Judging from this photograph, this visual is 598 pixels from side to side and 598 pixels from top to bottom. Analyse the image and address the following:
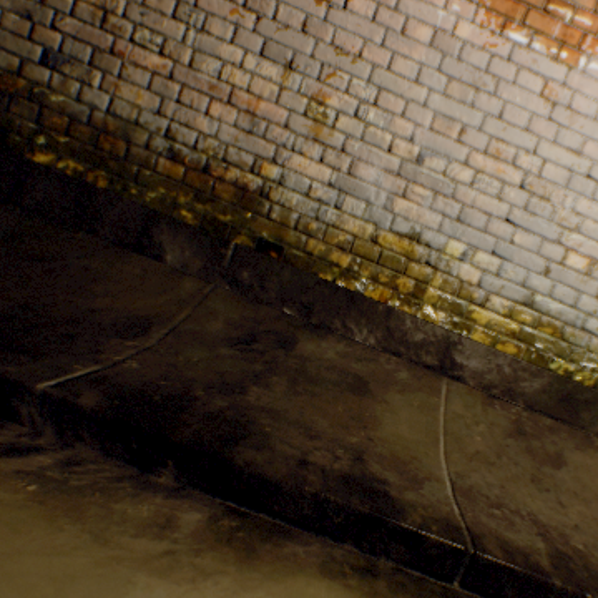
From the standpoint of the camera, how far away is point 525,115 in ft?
9.17

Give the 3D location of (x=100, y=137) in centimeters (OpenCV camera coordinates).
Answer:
(-99, -80, 304)

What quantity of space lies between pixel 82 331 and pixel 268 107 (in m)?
1.54

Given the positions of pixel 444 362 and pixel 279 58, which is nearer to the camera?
pixel 444 362

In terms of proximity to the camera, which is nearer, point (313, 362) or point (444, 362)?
point (313, 362)

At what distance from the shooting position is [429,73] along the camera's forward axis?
2856 millimetres

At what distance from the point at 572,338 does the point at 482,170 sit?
40.4 inches

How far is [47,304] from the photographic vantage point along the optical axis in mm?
2223

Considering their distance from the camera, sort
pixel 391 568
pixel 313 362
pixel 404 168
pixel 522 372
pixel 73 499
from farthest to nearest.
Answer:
1. pixel 404 168
2. pixel 522 372
3. pixel 313 362
4. pixel 391 568
5. pixel 73 499

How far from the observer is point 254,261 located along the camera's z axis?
2.83 meters

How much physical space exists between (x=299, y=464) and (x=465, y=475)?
0.78m

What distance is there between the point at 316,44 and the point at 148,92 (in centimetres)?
89

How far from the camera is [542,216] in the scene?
9.11ft

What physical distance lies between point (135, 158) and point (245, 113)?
615mm

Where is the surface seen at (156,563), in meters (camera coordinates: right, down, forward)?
(-0.28, 0.54, 1.05)

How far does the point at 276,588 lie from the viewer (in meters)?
1.09

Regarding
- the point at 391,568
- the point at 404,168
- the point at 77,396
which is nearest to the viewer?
the point at 391,568

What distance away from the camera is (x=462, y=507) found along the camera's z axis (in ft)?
5.44

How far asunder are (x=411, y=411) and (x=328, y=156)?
1412mm

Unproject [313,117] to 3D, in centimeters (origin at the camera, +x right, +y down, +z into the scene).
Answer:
(10, -92, 292)

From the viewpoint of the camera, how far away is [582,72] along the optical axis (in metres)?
2.76

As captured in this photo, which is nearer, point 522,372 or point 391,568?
point 391,568

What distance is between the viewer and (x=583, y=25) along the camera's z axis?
276cm
